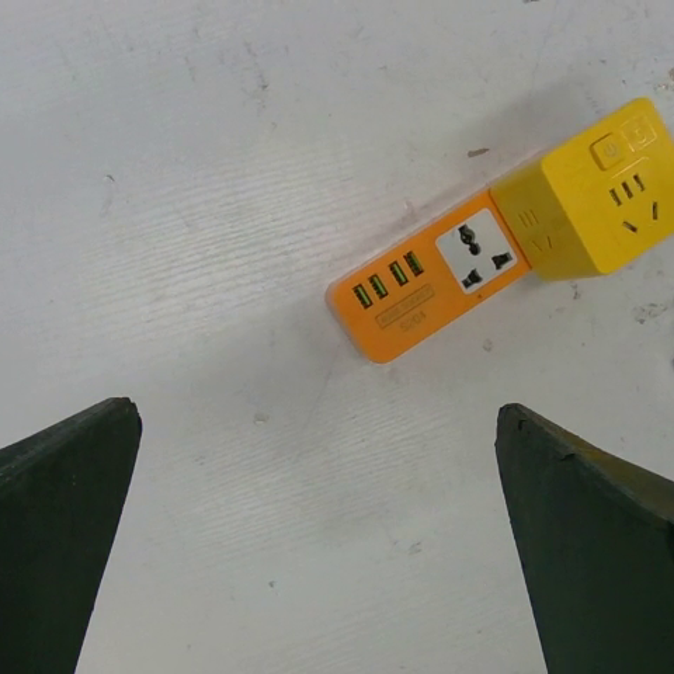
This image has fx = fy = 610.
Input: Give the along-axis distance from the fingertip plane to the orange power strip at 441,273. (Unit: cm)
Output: Roughly 14.8 centimeters ahead of the tips.
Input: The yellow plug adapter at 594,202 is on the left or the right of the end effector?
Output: Hmm, right.
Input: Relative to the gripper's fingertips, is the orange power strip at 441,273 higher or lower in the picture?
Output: In the picture, the orange power strip at 441,273 appears higher than the gripper's fingertips.
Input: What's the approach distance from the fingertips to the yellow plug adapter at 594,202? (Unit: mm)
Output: About 130 millimeters, forward only.
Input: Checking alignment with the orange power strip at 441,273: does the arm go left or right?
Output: It's right for the orange power strip at 441,273.
